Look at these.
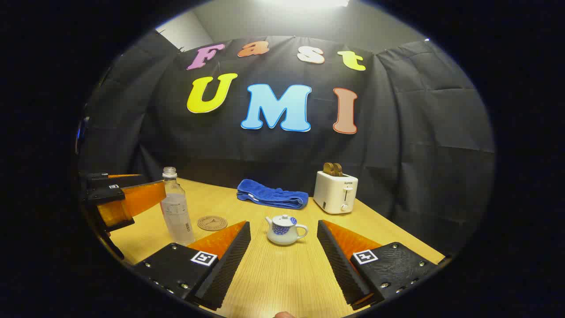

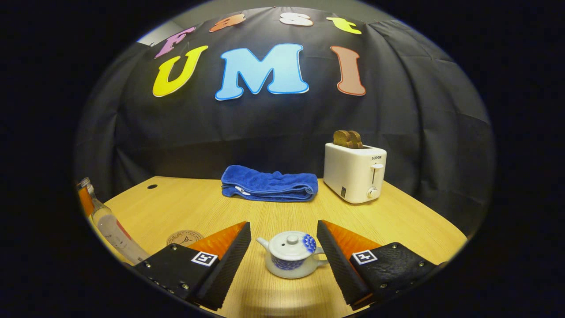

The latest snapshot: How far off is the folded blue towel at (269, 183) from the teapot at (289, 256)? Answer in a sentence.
It comes to 0.348 metres.
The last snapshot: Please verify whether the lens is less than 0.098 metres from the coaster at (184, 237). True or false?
false
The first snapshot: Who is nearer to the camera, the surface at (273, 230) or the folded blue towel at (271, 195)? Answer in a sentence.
The surface at (273, 230) is in front.
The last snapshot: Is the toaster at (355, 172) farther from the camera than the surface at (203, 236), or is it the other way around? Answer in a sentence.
The toaster at (355, 172) is the farther one.
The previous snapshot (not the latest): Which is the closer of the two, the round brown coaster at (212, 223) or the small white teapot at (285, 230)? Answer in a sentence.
That's the small white teapot.
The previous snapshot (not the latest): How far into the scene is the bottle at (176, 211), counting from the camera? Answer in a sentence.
It's 0.189 metres away.
